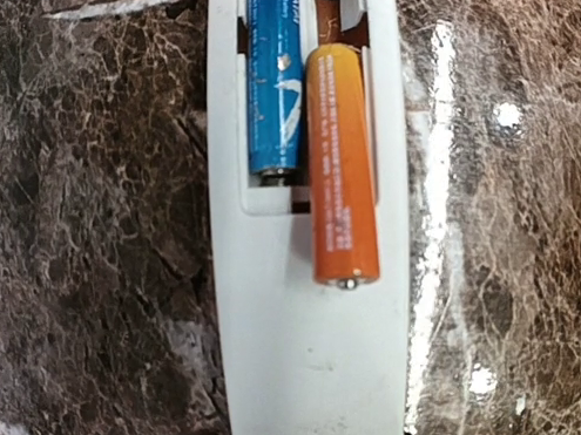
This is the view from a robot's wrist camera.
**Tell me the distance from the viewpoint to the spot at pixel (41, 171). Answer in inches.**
Roughly 3.6 inches from the viewpoint.

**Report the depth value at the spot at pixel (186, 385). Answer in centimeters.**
9.2 centimeters or so.

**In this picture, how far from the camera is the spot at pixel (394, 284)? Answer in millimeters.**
The depth is 68 millimeters.

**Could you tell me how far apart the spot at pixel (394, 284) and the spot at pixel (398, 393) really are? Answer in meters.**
Straight line: 0.022 meters.

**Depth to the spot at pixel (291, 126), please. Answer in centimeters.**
The spot at pixel (291, 126) sits about 6.9 centimeters away.

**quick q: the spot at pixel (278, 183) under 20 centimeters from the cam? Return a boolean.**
true

